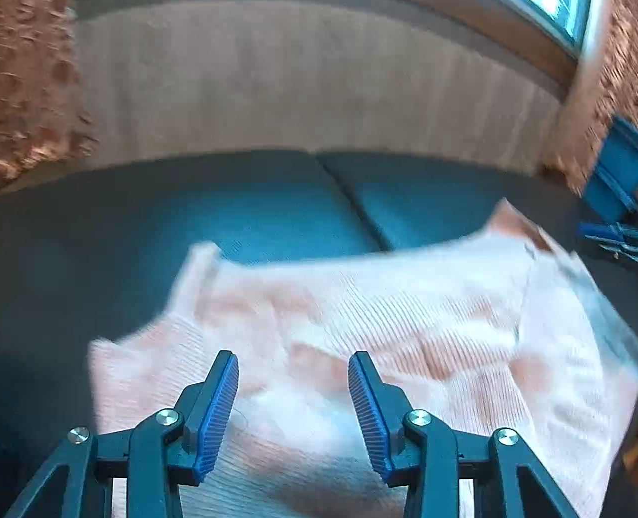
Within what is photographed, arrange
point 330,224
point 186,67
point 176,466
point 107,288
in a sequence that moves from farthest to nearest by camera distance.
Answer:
point 186,67 → point 330,224 → point 107,288 → point 176,466

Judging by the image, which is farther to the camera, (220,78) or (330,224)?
(220,78)

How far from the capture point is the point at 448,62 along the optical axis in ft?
1.95

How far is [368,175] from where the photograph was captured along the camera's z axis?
16.83 inches

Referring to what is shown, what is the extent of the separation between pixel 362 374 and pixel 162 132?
26.08 inches

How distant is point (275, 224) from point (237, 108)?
415 millimetres

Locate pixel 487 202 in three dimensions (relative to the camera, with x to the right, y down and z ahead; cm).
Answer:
(28.5, -9.7, 45.7)

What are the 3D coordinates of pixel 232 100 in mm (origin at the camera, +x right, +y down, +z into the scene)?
(-177, -339, 571)

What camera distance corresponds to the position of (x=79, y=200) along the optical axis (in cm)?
31.8

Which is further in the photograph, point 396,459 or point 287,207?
point 287,207

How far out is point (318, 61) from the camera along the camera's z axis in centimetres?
55.5

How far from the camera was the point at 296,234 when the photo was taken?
0.31m

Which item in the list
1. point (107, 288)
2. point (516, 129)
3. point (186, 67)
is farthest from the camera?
point (516, 129)

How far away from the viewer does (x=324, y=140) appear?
693 mm

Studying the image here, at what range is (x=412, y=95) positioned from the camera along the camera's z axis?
2.130 feet

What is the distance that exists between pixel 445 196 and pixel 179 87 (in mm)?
542

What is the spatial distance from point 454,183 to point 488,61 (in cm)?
47.5

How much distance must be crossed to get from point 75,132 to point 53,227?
0.720 ft

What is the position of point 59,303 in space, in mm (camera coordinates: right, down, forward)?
(-247, 40, 213)

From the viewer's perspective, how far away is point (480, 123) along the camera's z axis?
728 millimetres

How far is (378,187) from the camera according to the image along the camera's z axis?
1.334 ft
